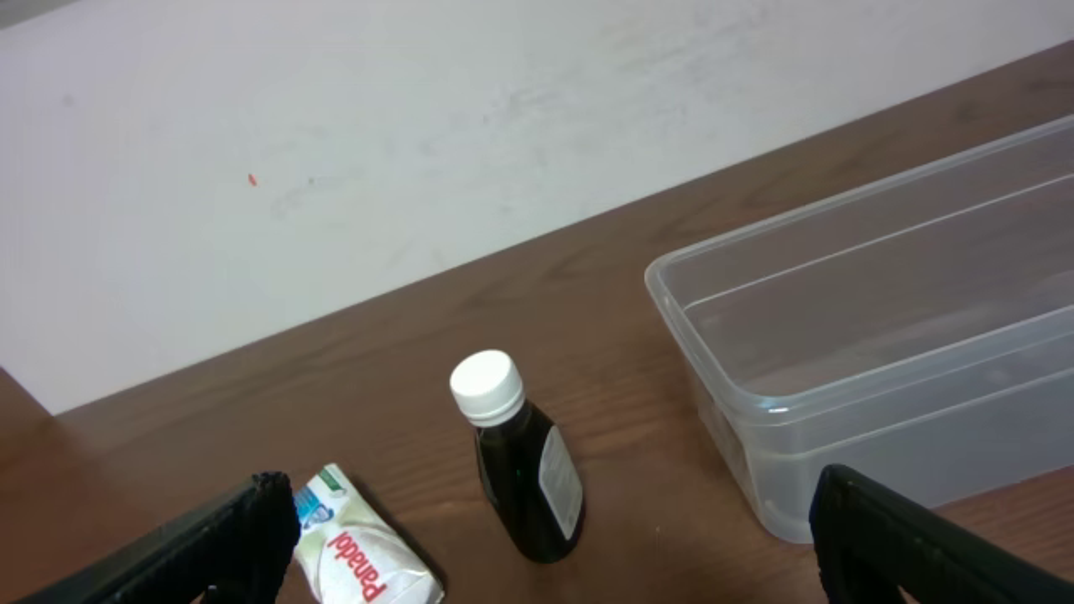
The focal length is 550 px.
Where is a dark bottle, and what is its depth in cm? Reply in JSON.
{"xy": [527, 470], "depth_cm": 25.1}
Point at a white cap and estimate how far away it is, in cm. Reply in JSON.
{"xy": [487, 380], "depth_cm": 23.7}
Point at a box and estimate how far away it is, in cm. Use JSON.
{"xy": [870, 312], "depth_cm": 33.6}
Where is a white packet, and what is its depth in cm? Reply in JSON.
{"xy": [359, 562], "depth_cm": 27.6}
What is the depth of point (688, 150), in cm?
59.9
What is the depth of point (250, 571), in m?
0.08
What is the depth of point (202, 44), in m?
0.49
